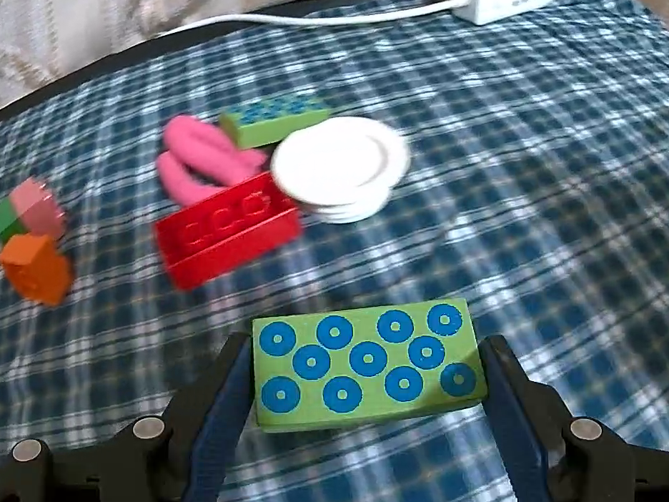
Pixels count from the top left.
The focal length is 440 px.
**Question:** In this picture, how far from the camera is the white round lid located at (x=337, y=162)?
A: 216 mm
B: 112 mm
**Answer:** A

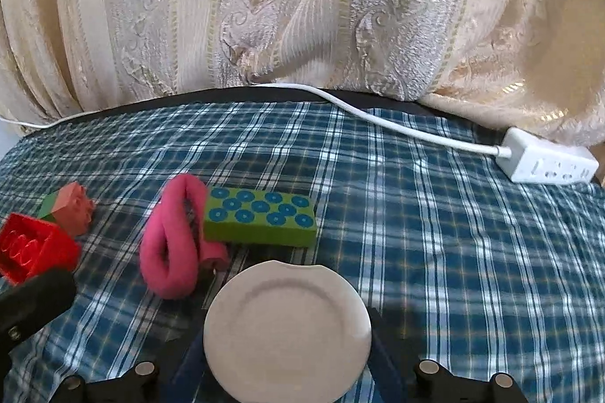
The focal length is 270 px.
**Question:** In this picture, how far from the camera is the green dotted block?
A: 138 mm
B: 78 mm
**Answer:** A

